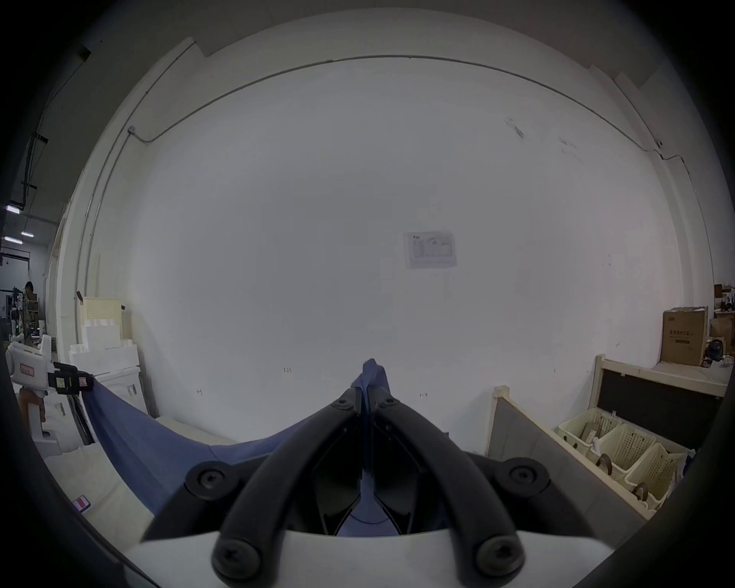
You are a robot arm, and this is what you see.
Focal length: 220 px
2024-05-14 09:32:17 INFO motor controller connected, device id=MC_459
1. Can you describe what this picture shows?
A fisheye view shows a black gripper holding a blue cloth, with another gripper holding the cloth on the left and a large white wall behind.
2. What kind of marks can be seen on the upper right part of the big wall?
Dark scuff marks
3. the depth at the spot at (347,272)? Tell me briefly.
Approximately 92.4 cm.
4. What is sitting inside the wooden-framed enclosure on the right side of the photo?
Cream-coloured plastic baskets are inside the wooden-framed enclosure.
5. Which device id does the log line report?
The log line reports the device id MC_459.
